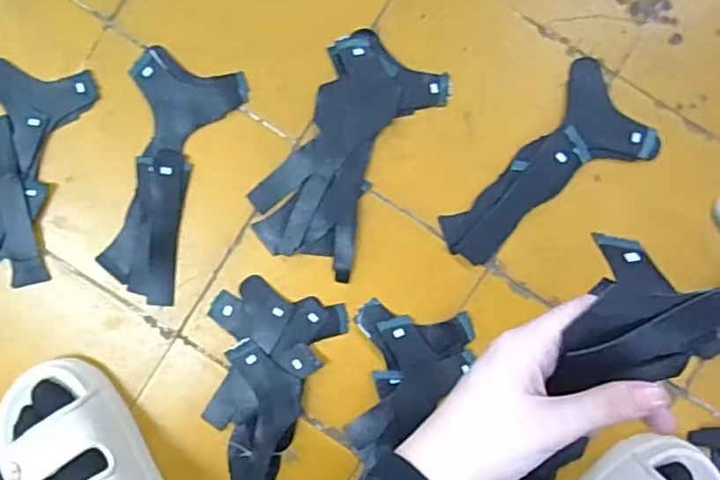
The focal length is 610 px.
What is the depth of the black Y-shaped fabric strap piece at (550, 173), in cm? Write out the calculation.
Endpoints: (447, 247), (616, 108)
Real size ~ 19.2 cm
Size in the image = sqrt((616 - 447)**2 + (247 - 108)**2) = 219 px
Depth = focal length * real size / size in the image = 610 * 19.2 / 219 = 53.5 cm
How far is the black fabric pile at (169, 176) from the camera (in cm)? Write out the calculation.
Endpoints: (231, 73), (146, 303)
Real size ~ 22.0 cm
Size in the image = sqrt((231 - 146)**2 + (303 - 73)**2) = 245 px
Depth = focal length * real size / size in the image = 610 * 22.0 / 245 = 54.8 cm
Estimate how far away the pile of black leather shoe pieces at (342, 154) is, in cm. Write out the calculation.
Endpoints: (385, 47), (271, 254)
Real size ~ 20.7 cm
Size in the image = sqrt((385 - 271)**2 + (254 - 47)**2) = 236 px
Depth = focal length * real size / size in the image = 610 * 20.7 / 236 = 53.5 cm
